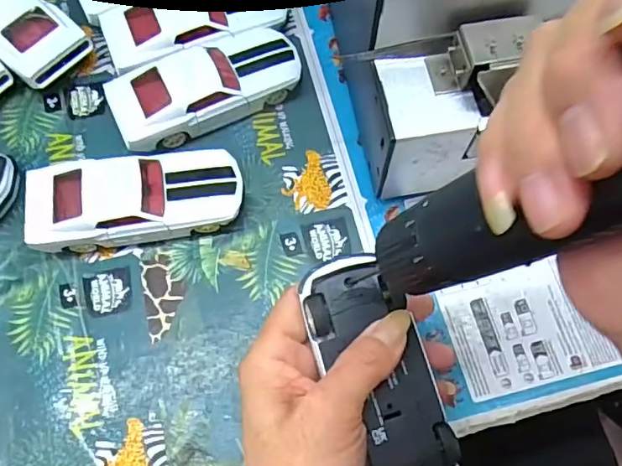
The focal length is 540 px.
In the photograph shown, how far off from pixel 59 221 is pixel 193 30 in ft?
0.515

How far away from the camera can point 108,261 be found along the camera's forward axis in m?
0.340

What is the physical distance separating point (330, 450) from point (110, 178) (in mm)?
204

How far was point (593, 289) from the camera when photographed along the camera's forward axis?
0.517 feet

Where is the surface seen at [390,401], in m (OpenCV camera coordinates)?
(0.039, 0.082, 0.260)

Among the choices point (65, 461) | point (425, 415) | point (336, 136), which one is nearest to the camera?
point (425, 415)

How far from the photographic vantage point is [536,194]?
0.127 meters

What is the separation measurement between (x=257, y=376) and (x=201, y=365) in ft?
0.255

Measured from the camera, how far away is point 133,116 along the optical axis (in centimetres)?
34.6

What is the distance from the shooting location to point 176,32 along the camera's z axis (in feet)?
1.190

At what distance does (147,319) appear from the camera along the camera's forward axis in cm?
32.6

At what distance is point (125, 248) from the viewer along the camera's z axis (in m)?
0.342

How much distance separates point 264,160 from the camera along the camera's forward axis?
0.366 m

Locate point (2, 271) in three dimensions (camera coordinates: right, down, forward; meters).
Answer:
(-0.193, 0.024, 0.335)

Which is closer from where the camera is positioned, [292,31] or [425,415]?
[425,415]

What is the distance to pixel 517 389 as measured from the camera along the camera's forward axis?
31.1 cm

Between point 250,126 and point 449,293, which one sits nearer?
point 449,293

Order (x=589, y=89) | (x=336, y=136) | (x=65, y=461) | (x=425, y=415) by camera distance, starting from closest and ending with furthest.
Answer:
(x=589, y=89) < (x=425, y=415) < (x=65, y=461) < (x=336, y=136)

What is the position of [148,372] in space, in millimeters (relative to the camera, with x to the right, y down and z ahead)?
(-95, 82, 315)

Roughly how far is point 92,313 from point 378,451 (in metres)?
0.189

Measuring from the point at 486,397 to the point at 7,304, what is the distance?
29.3cm

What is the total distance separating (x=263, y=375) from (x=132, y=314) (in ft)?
0.388

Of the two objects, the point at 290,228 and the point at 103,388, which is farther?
the point at 290,228
